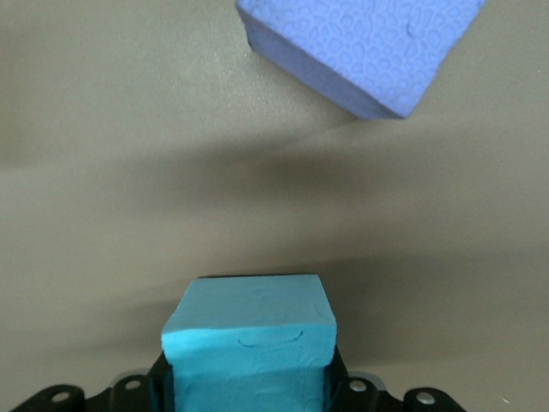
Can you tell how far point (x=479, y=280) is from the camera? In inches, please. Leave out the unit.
7.1
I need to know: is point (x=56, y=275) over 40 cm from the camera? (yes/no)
No
